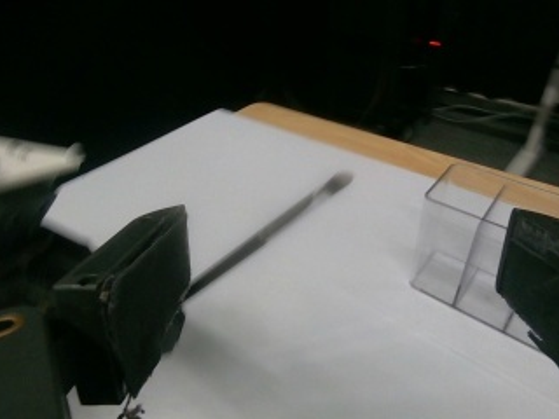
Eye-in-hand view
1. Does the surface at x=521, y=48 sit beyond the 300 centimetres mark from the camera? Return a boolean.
False
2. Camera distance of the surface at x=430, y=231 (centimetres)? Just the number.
29.0
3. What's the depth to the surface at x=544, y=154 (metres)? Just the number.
1.571
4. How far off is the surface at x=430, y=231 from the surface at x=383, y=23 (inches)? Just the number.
53.8
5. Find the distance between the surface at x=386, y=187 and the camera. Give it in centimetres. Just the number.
45.9
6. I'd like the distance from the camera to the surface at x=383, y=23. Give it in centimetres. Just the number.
141.3
